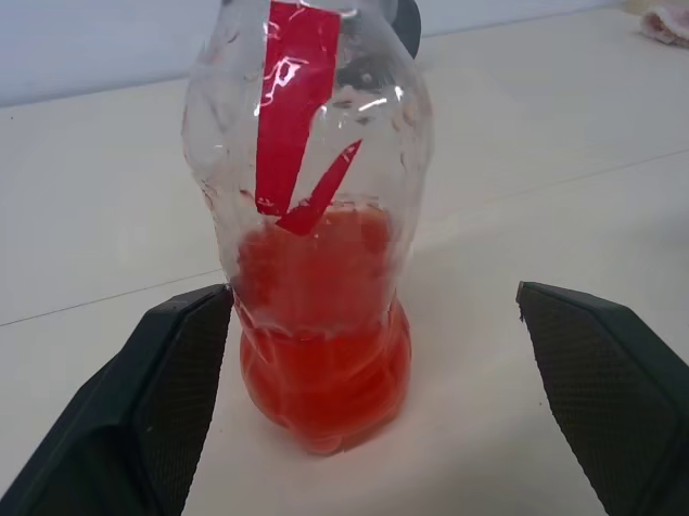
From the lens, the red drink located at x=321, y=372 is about 11 cm away.
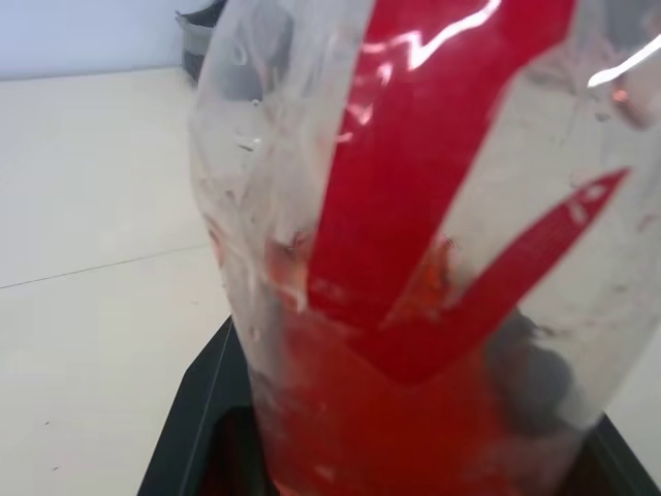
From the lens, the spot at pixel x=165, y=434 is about 6 cm away.
